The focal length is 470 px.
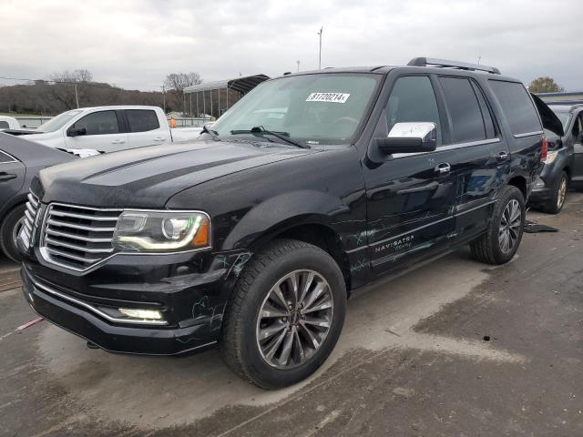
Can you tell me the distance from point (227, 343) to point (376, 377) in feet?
3.29

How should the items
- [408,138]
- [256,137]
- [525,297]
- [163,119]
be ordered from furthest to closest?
[163,119], [525,297], [256,137], [408,138]

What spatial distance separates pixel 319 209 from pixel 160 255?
3.01ft

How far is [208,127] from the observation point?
157 inches

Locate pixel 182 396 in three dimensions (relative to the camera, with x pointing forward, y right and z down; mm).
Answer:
(2676, -624, 1021)

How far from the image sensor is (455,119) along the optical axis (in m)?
3.89

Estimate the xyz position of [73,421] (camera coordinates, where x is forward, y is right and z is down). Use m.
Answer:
(2.45, -1.15, 1.07)

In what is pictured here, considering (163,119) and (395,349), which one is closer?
(395,349)

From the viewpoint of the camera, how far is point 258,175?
8.01 feet

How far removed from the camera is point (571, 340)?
129 inches

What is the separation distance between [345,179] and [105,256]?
1409 millimetres

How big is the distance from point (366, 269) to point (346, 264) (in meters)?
0.20

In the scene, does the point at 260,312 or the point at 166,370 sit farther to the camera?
the point at 166,370

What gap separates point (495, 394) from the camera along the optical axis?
104 inches

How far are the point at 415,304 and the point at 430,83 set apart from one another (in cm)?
182

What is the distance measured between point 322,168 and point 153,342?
131cm

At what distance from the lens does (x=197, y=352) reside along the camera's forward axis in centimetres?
228

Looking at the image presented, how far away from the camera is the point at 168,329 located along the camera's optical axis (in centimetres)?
216

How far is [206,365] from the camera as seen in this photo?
2.99 meters

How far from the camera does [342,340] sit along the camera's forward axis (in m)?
3.29

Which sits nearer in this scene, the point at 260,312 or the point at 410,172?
the point at 260,312

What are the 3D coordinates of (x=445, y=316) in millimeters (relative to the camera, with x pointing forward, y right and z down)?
(3682, 1218, 773)

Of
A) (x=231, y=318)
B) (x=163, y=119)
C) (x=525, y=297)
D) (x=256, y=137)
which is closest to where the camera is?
(x=231, y=318)
